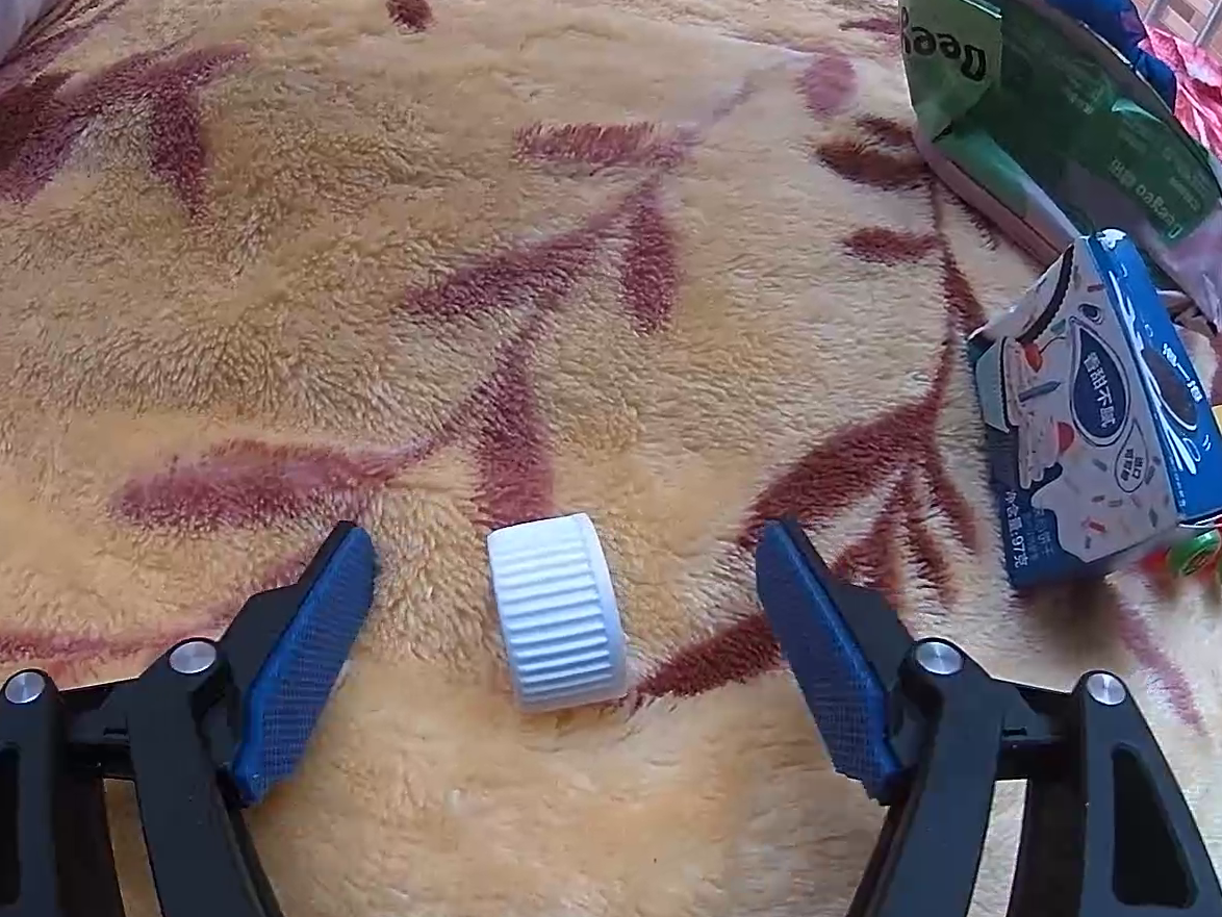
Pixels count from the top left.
Quick one: is the white ribbed bottle cap under 3 centimetres wide? Write 1 for yes and 0 for no. -> 1
How far into the scene is the tan blanket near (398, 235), counting from the camera? Say it as you would aloud. -> Fifteen centimetres.
How far is it from the small blue carton near (1096, 424) over to the green snack bag near (1054, 132)? Say it as you would aloud. -> Fourteen centimetres.
If you measured from the camera, would the green snack bag or the small blue carton be closer? -> The small blue carton.
